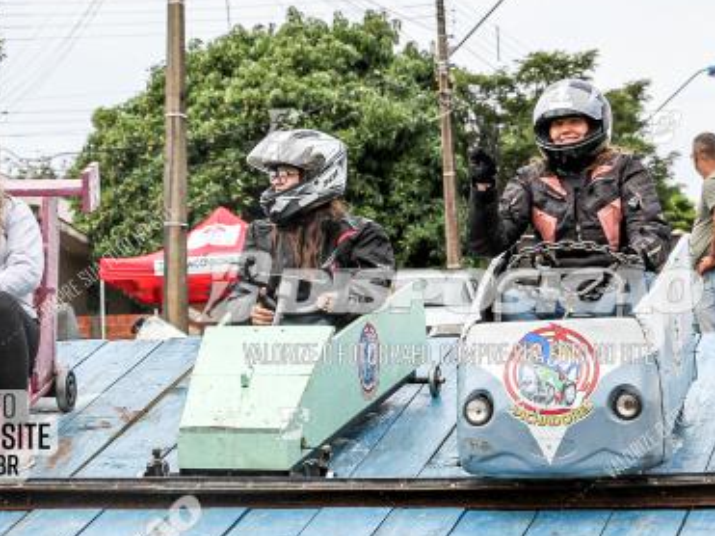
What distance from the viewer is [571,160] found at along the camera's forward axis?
31.2 feet

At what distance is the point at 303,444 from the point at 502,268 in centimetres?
137

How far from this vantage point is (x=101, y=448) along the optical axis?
965 cm

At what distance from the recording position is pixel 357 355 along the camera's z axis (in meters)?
9.52

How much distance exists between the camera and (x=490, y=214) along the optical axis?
942 cm

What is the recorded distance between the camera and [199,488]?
8673 millimetres

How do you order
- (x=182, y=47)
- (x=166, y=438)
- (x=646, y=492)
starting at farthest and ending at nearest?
(x=182, y=47)
(x=166, y=438)
(x=646, y=492)

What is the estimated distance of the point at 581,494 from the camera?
324 inches

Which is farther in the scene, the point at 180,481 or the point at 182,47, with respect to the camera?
the point at 182,47

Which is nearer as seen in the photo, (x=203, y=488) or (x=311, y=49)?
(x=203, y=488)

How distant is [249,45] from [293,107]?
4.18m

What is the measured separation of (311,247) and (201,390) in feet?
3.86

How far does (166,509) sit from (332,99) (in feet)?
110

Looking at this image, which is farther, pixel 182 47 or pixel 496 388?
pixel 182 47

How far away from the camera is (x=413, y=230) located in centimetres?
4080

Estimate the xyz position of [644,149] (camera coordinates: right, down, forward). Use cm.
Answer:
(814, -337, 4848)

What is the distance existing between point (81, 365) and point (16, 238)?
2.30 metres

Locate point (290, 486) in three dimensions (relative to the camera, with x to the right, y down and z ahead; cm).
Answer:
(-34, 109, 859)

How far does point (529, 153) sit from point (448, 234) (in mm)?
8670

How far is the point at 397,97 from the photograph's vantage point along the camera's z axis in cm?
4354

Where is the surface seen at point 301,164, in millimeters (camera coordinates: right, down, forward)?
(-316, -586, 9865)

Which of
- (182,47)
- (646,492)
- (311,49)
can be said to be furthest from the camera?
(311,49)

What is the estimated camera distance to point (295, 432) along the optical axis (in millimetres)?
8838
